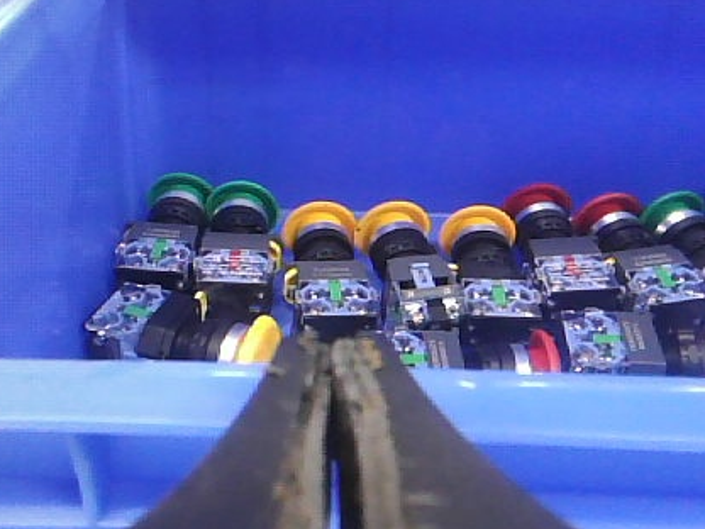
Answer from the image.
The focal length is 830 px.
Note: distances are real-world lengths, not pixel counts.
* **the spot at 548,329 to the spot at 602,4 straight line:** 15.9 cm
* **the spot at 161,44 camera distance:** 40.5 cm
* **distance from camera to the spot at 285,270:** 40.5 cm
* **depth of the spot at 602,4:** 39.9 cm
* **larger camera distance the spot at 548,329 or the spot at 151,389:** the spot at 548,329
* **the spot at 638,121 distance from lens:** 43.5 cm
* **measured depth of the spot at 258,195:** 42.3 cm
